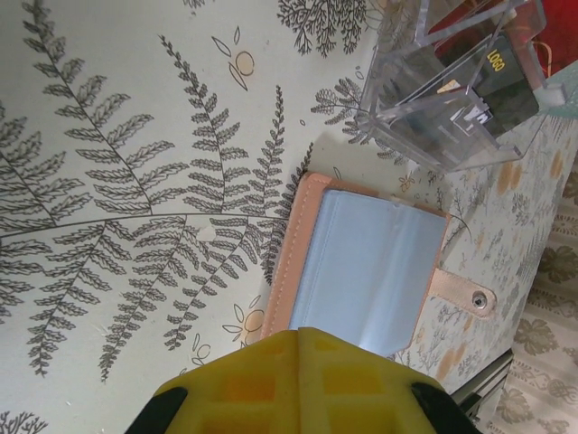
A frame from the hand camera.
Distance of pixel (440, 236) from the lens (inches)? Maybe 9.5 inches.
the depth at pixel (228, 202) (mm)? 125 millimetres from the camera.
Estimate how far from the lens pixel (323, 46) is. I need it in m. Depth: 0.137 metres.
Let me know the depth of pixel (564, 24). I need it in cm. It's roughly 15.8 centimetres from the lens.
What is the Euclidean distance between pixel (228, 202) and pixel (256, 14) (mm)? ~62 millimetres
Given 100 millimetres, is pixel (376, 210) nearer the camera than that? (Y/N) N.
